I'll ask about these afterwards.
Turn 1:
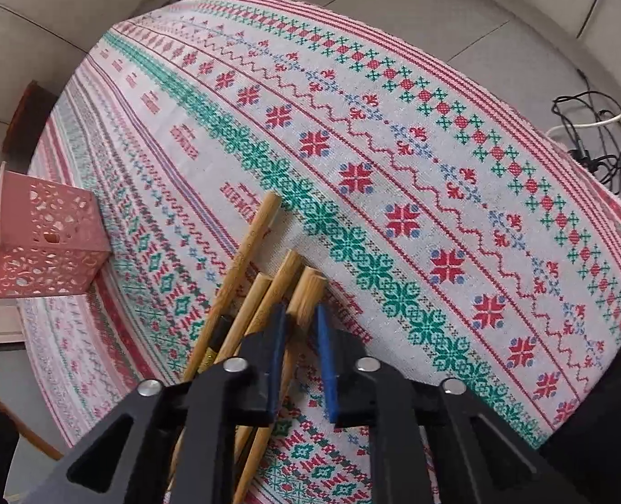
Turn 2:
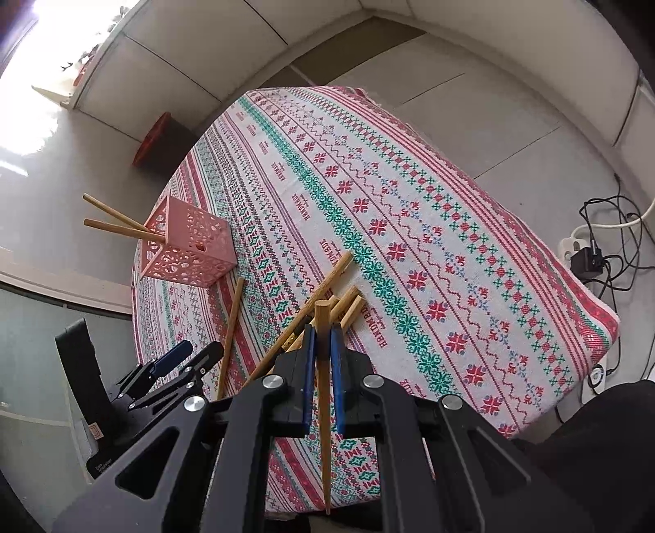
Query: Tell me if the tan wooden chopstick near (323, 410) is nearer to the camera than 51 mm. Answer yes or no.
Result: no
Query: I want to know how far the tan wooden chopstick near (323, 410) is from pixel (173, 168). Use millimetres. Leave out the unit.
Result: 1066
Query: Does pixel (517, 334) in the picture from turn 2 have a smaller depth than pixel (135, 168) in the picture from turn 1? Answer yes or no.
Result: yes
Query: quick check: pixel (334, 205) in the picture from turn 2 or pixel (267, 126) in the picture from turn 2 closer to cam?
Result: pixel (334, 205) in the picture from turn 2
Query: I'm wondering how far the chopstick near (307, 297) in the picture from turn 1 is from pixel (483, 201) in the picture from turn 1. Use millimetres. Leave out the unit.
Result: 89
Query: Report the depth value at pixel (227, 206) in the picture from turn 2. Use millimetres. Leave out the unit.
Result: 330
